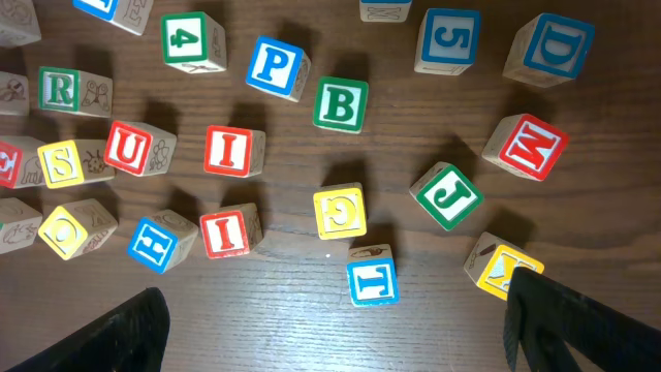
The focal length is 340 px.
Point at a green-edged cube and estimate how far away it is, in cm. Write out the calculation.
Position in the image: (341, 104)
Opposite edges: (336, 130), (344, 78)
Size in the image = √((344 − 336)² + (130 − 78)²) = 53 px
Real size ≈ 3.1 cm
Depth = focal length × real size ÷ size in the image = 340 × 3.1 ÷ 53 = 19.9 cm
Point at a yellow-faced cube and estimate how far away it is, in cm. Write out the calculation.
Position in the image: (338, 199)
Opposite edges: (336, 185), (343, 237)
Size in the image = √((343 − 336)² + (237 − 185)²) = 52 px
Real size ≈ 3.3 cm
Depth = focal length × real size ÷ size in the image = 340 × 3.3 ÷ 52 = 21.6 cm
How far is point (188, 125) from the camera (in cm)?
24.6
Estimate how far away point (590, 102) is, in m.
0.212
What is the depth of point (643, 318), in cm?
22.3
